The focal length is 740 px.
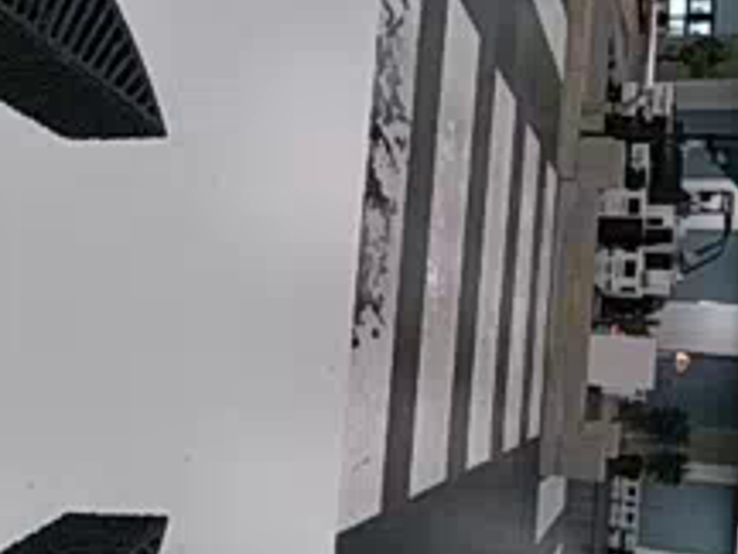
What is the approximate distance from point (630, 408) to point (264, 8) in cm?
1229.5

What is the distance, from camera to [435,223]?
3.264 m

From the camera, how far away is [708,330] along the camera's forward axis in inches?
441.17

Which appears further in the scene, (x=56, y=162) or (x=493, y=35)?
(x=493, y=35)

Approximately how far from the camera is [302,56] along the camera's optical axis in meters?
0.536

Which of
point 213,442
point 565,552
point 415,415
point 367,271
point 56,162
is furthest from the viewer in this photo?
point 565,552

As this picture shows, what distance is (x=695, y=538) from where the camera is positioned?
1135.6 cm

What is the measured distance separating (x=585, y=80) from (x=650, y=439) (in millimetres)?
6939

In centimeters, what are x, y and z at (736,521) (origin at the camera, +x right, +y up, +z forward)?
(581.2, -386.5, 1107.0)

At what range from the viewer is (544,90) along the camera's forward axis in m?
5.655

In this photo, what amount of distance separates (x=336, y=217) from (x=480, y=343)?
359.4 centimetres

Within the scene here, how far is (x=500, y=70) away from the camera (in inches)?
168.02

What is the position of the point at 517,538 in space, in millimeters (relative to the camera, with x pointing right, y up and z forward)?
(1138, -2000, 5488)

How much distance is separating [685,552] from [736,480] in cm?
146.3

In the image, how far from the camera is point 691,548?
11.364 meters

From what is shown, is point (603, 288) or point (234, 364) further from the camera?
point (603, 288)

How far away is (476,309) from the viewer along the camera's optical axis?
4.013 m

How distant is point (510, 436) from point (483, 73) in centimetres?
251.0

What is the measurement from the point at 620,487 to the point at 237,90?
12.710 metres

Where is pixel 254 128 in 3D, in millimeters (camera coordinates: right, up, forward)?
(-71, 93, 484)

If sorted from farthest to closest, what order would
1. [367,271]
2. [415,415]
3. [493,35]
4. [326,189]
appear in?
1. [493,35]
2. [415,415]
3. [367,271]
4. [326,189]

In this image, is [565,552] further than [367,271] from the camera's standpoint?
Yes

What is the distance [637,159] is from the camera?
8822 millimetres
